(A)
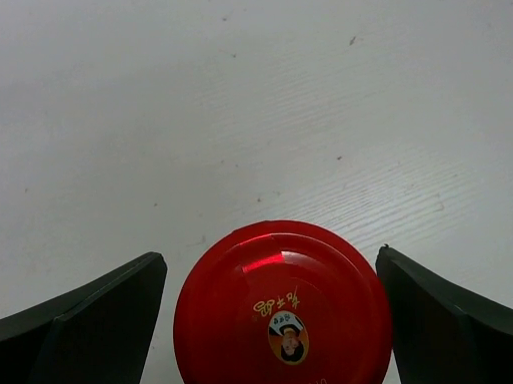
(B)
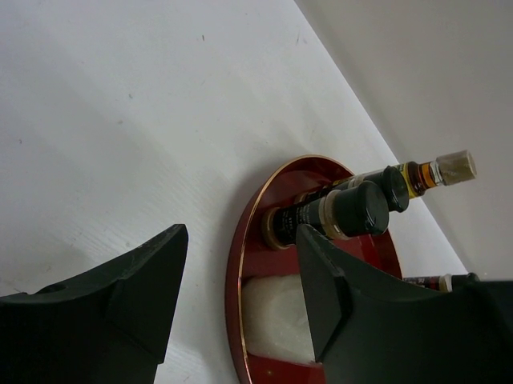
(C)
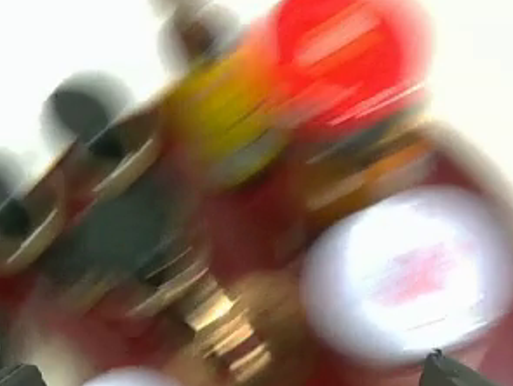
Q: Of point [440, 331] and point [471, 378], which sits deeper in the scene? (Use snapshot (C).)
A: point [440, 331]
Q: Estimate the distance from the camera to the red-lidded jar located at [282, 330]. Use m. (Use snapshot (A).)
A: 0.112 meters
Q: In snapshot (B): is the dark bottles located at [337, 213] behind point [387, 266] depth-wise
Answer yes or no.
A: no
